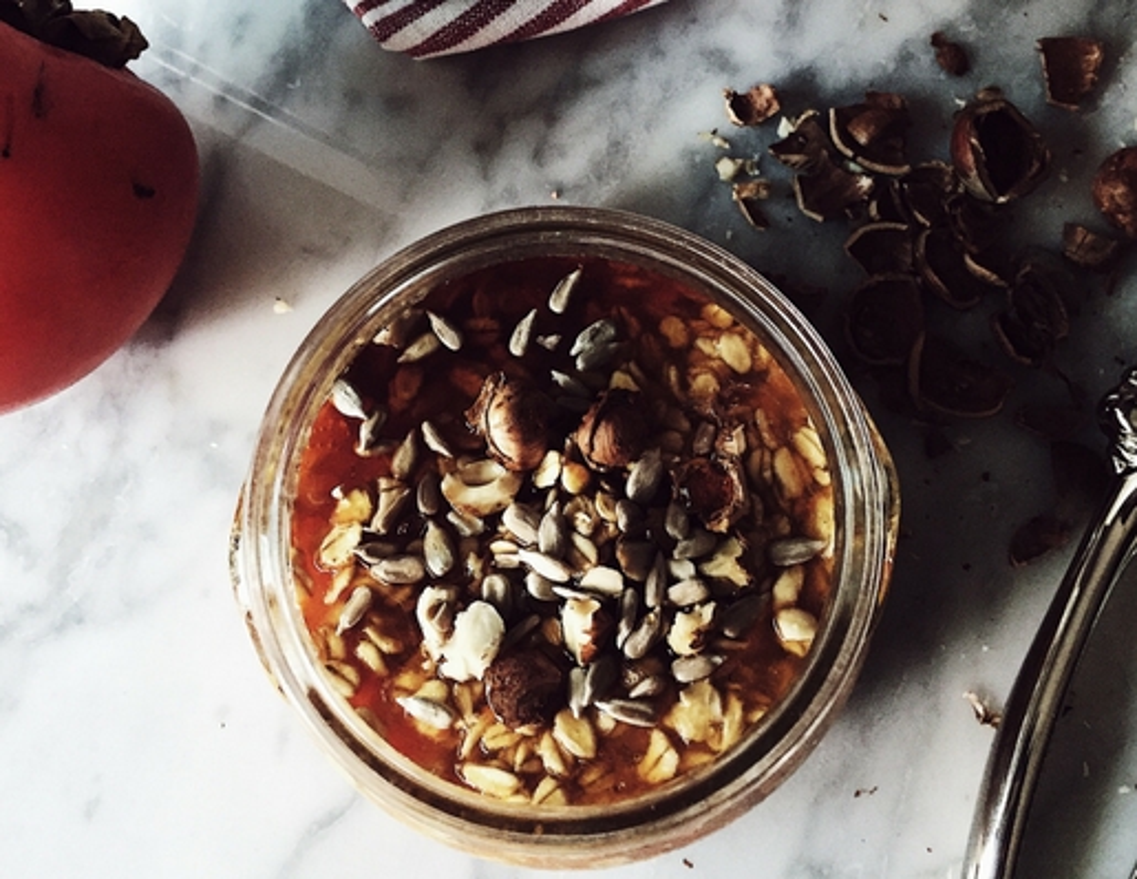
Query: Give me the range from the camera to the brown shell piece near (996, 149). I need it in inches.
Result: 11.2 in from the camera.
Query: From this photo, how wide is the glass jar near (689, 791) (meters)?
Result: 0.087 m
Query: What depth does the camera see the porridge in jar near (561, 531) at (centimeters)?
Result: Roughly 26.7 cm.
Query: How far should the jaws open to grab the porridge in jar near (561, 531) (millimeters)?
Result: It measures about 73 mm.
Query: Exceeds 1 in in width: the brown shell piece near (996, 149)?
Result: No.
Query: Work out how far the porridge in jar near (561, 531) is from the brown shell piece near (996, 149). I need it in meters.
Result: Just about 0.083 m.
